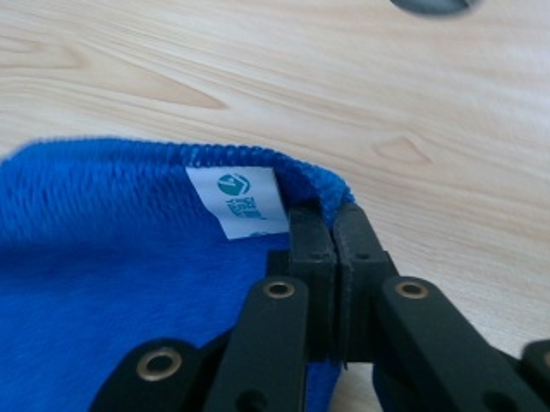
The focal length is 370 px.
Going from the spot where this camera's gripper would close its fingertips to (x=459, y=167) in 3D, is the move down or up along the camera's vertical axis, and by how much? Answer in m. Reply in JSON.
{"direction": "up", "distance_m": 0.021}

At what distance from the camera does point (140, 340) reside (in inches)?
3.90

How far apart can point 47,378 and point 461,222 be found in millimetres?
133

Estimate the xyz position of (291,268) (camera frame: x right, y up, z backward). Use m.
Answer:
(0.003, -0.013, -0.075)

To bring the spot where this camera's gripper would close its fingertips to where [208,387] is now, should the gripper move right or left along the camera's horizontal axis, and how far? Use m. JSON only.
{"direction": "left", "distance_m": 0.024}

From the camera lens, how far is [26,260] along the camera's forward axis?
0.383 feet

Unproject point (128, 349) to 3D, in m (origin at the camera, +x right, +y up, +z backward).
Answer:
(-0.038, -0.037, -0.099)

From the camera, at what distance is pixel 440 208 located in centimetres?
13.0

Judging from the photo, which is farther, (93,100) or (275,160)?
(93,100)

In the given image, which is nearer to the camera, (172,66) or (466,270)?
(466,270)

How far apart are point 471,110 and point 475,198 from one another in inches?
1.54

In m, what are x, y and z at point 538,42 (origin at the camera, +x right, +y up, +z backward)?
(0.115, 0.072, -0.157)

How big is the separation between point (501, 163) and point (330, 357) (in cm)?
10.3

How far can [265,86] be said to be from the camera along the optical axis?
159mm

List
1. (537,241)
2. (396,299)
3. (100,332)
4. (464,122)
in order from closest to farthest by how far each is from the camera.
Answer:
(396,299) → (100,332) → (537,241) → (464,122)

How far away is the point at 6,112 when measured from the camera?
0.542ft

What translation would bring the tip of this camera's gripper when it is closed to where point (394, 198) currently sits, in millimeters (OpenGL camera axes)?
(29, 9, -22)

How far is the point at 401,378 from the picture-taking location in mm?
63

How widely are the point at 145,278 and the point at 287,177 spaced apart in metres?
0.051

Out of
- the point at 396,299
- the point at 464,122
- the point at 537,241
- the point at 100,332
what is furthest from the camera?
the point at 464,122

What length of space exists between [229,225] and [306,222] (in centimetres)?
3.1

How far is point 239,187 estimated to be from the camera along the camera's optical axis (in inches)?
4.24

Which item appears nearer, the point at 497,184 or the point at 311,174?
the point at 311,174

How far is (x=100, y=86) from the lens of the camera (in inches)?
6.57

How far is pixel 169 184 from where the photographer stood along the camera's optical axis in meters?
0.111

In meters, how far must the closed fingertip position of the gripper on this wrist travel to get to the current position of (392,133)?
0.058

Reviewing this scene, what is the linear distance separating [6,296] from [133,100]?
0.090 metres
